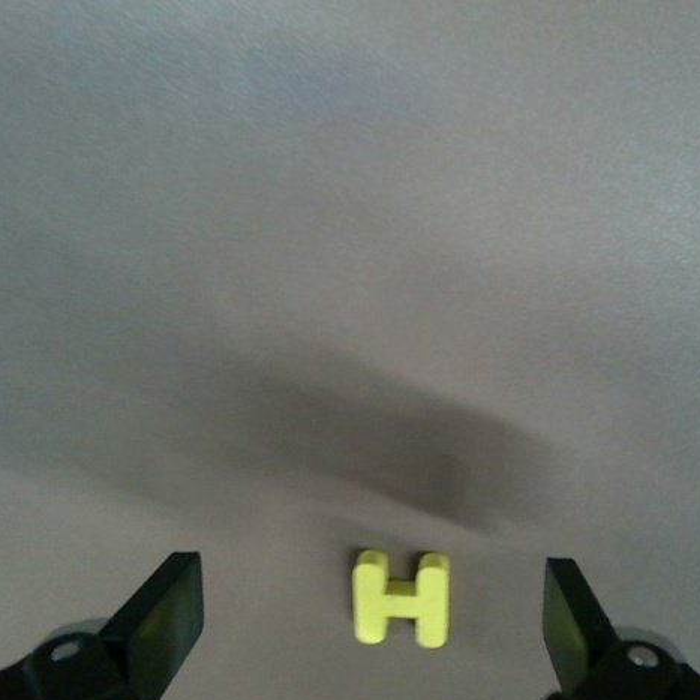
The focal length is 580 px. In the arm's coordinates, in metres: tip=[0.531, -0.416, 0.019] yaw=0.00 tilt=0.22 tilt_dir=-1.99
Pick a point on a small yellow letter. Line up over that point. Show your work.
Small yellow letter: pixel (381, 598)
Going straight down, the gripper lands at: (385, 539)
Error right in the picture ≈ -0.001 m
Error up in the picture ≈ -0.017 m
Picture right, in the arm's axes = (cos(yaw), sin(yaw)) = (cos(0.00), sin(0.00)) = (1.000, 0.000)
Picture up, in the arm's axes = (-sin(yaw), cos(yaw)) = (0.000, 1.000)
Move = error right * picture right + error up * picture up = -0.001 * (1.000, 0.000) + (-0.017) * (0.000, 1.000) = (-0.001, -0.017) m
New position = tip + move = (0.531, -0.416) + (-0.001, -0.017) = (0.530, -0.433) m
Length of the move = sqrt((-0.001)^2 + (-0.017)^2) = 0.017 m
Already lined up (within 0.02 m)? 0.017 < 0.02, so yes
